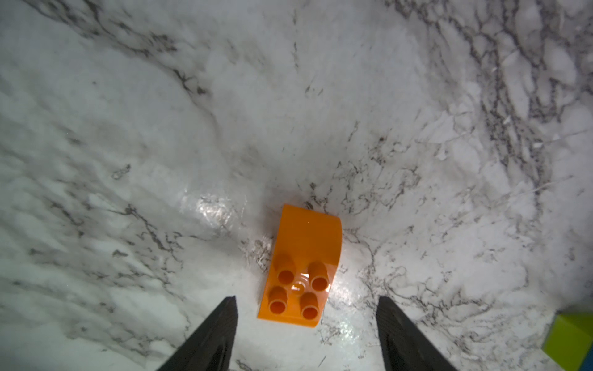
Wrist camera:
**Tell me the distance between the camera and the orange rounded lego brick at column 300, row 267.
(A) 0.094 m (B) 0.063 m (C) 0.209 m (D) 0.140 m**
A

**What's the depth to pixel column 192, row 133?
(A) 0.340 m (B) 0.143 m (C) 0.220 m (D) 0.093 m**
D

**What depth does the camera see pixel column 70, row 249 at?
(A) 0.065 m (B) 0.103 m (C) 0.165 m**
B

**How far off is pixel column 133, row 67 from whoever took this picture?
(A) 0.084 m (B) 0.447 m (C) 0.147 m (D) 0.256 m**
A

